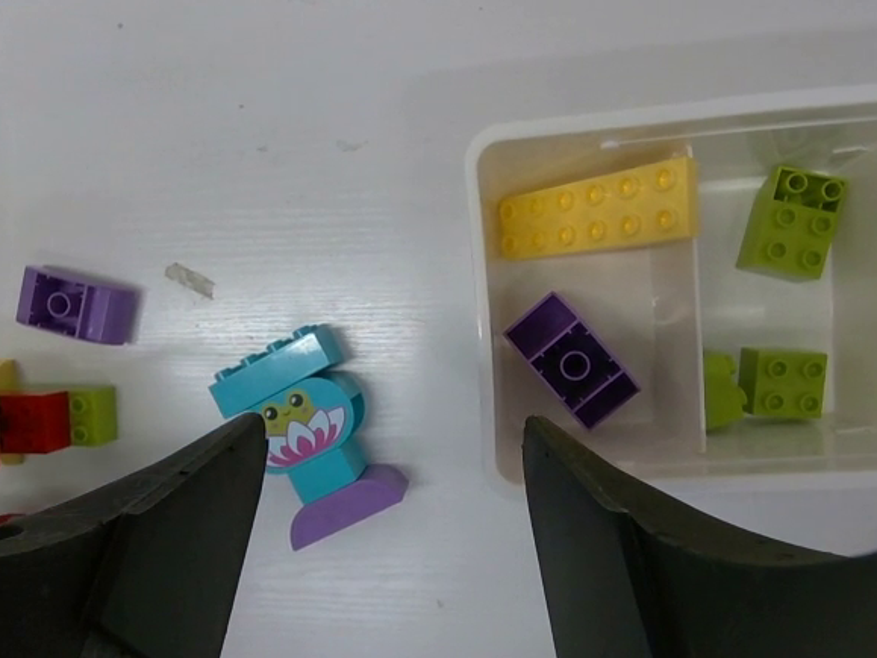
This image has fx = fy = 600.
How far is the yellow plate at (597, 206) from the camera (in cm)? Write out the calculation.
Actual size ≈ 3.2 cm
Opposite edges: (591, 178), (604, 250)
Size in the image = √((604 − 591)² + (250 − 178)²) = 73 px
Depth = focal length × actual size ÷ size in the image = 600 × 3.2 ÷ 73 = 26.3 cm
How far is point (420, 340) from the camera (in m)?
0.322
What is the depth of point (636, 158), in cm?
24.7
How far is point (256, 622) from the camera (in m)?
0.343
